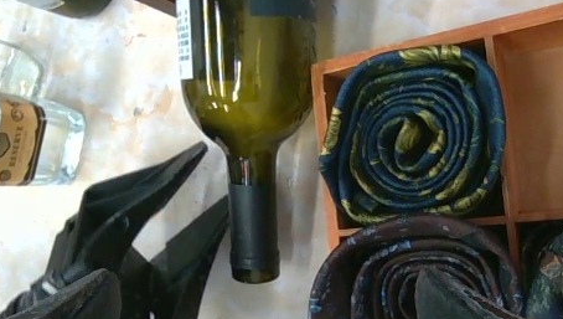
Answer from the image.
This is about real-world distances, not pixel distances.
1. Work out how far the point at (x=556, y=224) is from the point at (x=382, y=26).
149 mm
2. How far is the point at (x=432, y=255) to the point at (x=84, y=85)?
310 mm
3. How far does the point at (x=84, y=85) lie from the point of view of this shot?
434 mm
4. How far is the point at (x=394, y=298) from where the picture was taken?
267 mm
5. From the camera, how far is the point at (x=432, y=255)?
250 mm
